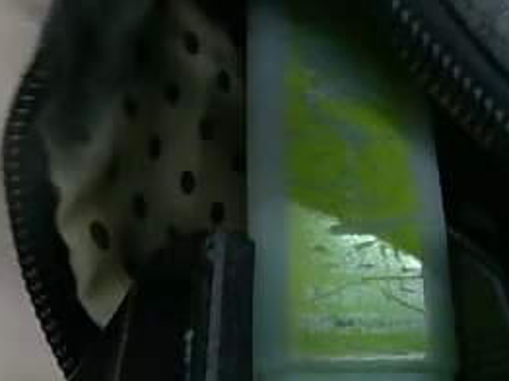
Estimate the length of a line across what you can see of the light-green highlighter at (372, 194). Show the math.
Physical span ≈ 2.2 cm
Opposite edges: (250, 200), (440, 191)
Span in pixels = √((440 − 250)² + (200 − 191)²) = 190 px
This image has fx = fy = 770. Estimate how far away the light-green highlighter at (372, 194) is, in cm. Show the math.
Depth = focal length × physical span ÷ span in pixels = 770 × 2.2 ÷ 190 = 8.9 cm
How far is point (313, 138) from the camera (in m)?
0.089
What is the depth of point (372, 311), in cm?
8.1
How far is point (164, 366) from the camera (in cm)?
6.7
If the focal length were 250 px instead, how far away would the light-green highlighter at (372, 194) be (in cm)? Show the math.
Depth = focal length × physical span ÷ span in pixels = 250 × 2.2 ÷ 190 = 2.9 cm
